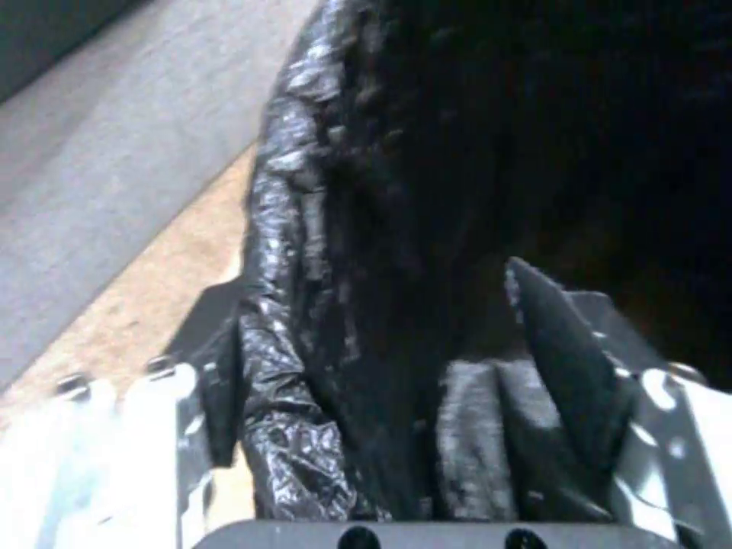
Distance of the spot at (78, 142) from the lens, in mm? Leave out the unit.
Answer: 288
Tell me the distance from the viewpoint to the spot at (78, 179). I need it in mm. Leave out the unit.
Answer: 301
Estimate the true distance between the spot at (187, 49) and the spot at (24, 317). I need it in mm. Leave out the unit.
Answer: 222
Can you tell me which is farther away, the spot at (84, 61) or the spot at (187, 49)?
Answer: spot at (187, 49)
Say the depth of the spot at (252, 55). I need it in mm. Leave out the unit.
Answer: 391
